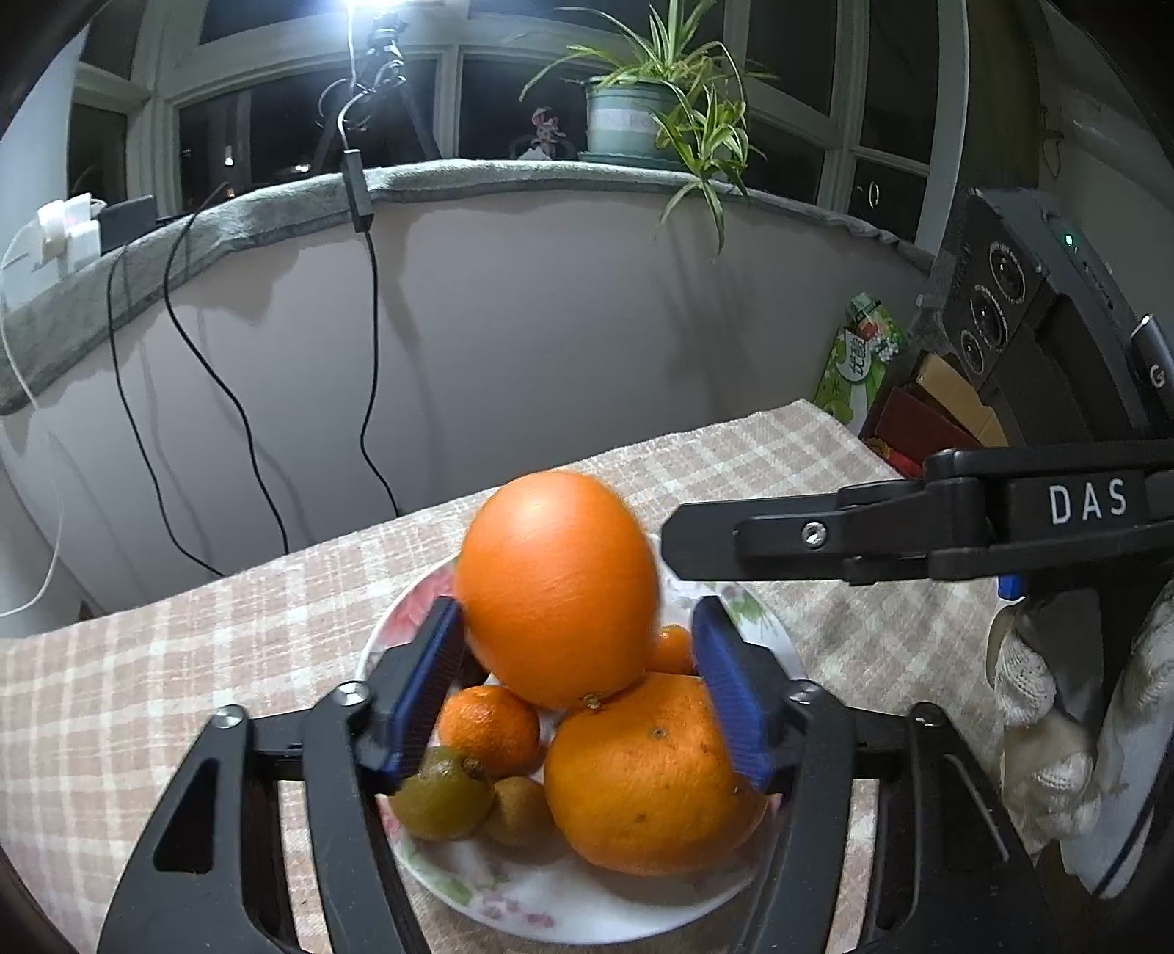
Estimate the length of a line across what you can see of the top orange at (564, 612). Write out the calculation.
Real size ≈ 7.0 cm
Edges: (528, 475), (589, 704)
Apparent size = √((589 - 528)² + (704 - 475)²) = 237 px
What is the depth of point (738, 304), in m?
0.536
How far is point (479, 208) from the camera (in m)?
0.320
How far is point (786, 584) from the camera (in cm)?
23.9
